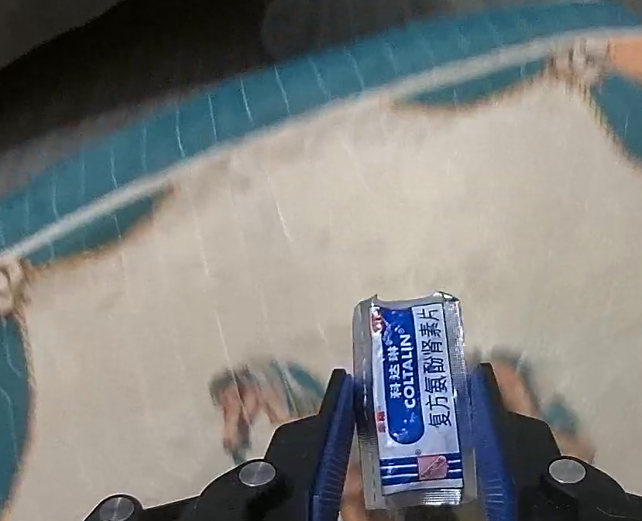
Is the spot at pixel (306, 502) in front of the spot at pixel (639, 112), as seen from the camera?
yep

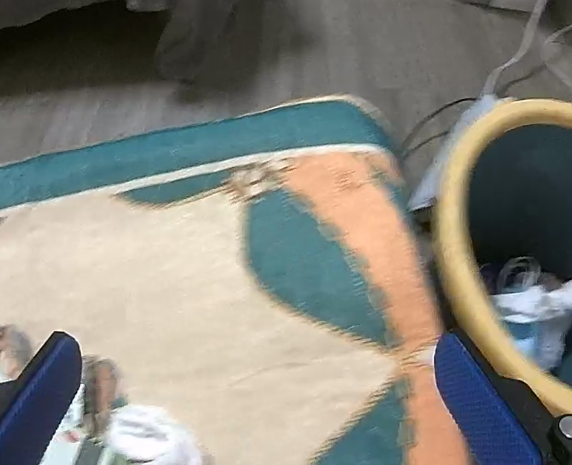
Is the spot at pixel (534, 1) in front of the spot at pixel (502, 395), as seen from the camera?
nope

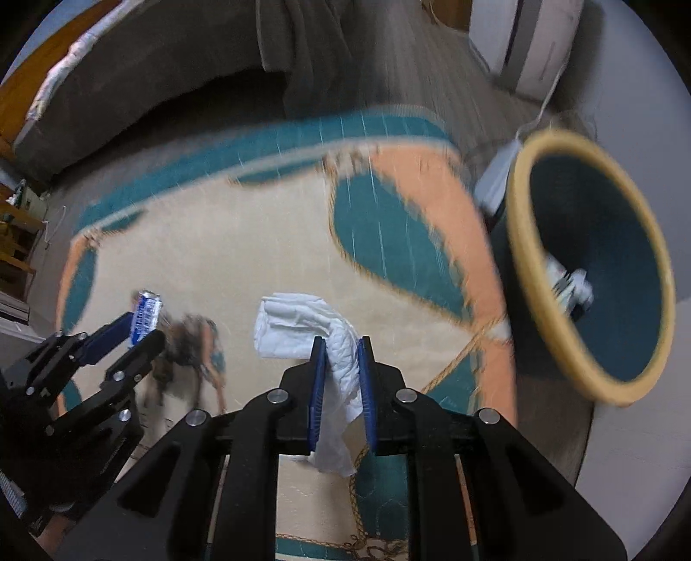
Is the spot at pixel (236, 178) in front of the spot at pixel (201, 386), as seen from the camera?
nope

